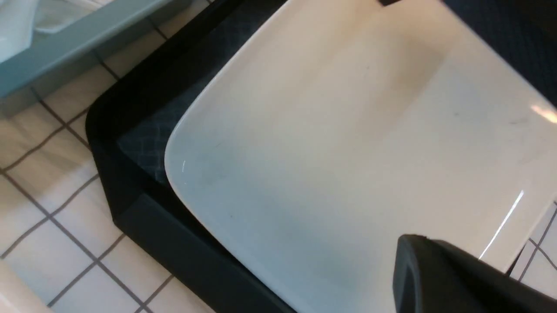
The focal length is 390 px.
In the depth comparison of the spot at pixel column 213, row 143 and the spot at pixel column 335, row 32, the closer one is the spot at pixel column 213, row 143.
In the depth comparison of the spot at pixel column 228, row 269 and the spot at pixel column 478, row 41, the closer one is the spot at pixel column 228, row 269.
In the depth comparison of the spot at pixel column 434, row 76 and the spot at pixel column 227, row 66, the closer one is the spot at pixel column 227, row 66.
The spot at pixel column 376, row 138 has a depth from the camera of 11.9 inches.
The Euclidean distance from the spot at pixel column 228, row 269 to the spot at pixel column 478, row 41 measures 11.3 inches.
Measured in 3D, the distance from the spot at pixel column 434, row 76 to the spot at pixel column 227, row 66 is 6.8 inches.
